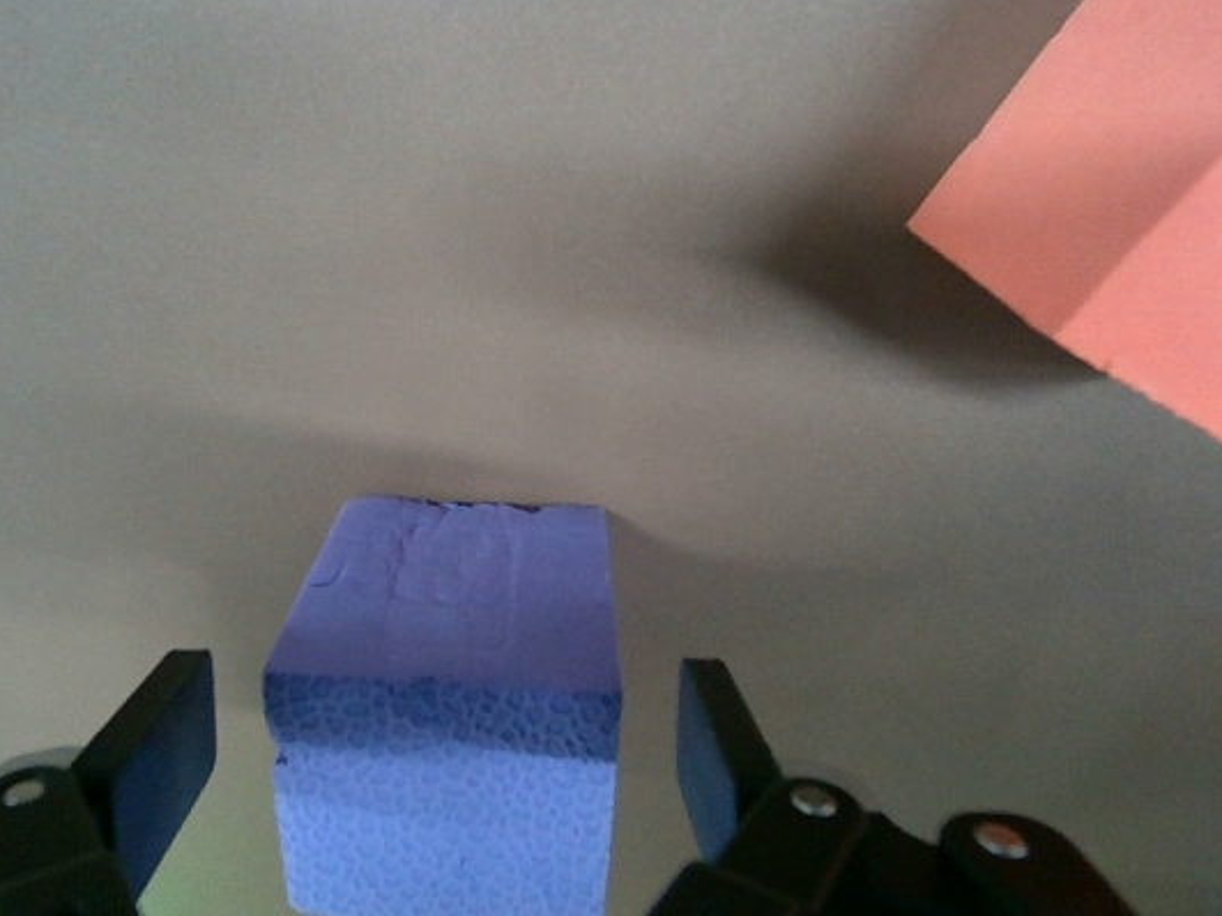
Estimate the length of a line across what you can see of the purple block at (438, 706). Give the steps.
Actual span: about 5.9 cm
Endpoints: (265, 706), (620, 706)
Span in pixels = 620 - 265 = 355 px
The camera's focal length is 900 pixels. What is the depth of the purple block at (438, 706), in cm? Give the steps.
Depth = focal length * actual span / span in pixels = 900 * 5.9 / 355 = 15.0 cm
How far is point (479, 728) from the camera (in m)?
0.147
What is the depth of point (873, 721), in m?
0.215
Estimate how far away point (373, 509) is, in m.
0.197
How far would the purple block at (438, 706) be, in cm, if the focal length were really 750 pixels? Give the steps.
Depth = focal length * actual span / span in pixels = 750 * 5.9 / 355 = 12.5 cm
